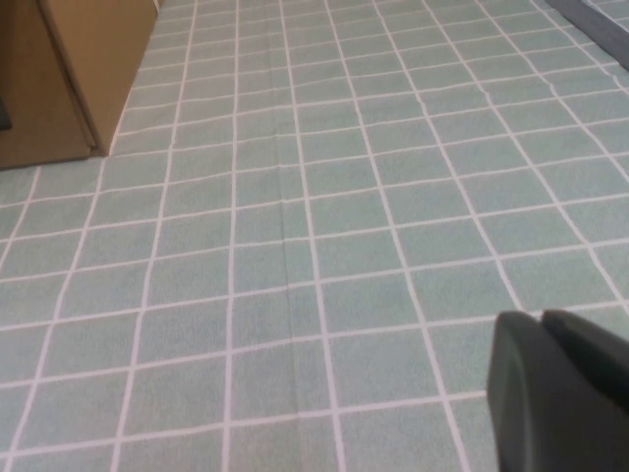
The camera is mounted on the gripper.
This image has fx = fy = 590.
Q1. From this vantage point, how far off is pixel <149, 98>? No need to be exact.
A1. 512 millimeters

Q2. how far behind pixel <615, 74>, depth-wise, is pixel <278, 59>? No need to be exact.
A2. 87 millimeters

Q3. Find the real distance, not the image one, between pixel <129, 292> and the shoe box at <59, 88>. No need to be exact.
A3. 170 millimeters

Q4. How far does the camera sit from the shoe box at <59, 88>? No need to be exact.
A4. 408 millimeters

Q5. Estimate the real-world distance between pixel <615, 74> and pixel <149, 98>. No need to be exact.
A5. 374 millimeters

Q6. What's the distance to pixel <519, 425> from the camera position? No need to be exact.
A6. 50 millimeters

